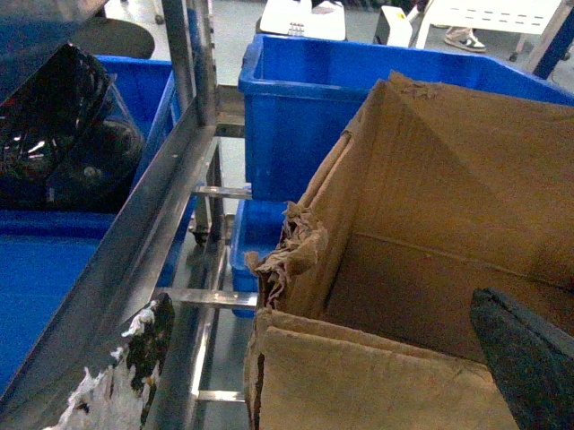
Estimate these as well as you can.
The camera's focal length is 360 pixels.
- side shift to align with the box near x=439, y=199: right 155 mm
- estimated depth of the box near x=439, y=199: 412 mm
